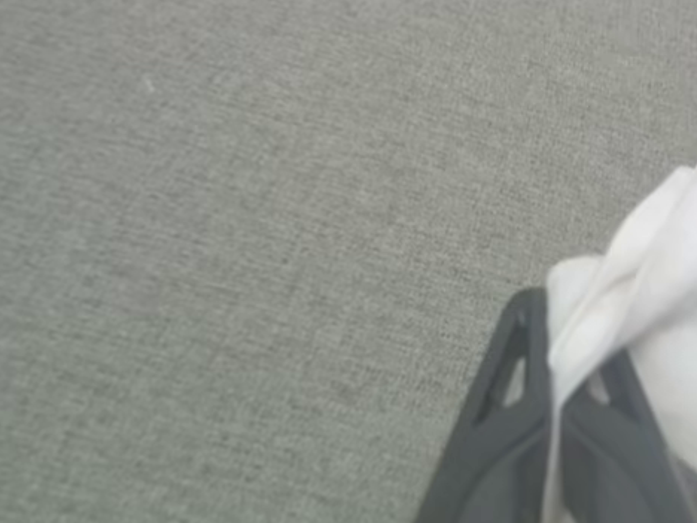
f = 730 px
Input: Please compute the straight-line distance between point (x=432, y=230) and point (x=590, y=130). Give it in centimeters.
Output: It comes to 6.7 centimeters.
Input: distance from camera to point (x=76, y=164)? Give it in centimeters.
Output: That's 20.6 centimeters.
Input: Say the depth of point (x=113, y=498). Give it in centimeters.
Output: Somewhere near 15.5 centimeters.
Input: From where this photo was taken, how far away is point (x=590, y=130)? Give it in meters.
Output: Somewhere near 0.217 meters.
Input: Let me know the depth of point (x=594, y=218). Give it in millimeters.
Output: About 195 millimeters from the camera.
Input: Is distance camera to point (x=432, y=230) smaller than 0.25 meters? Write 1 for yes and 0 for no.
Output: 1
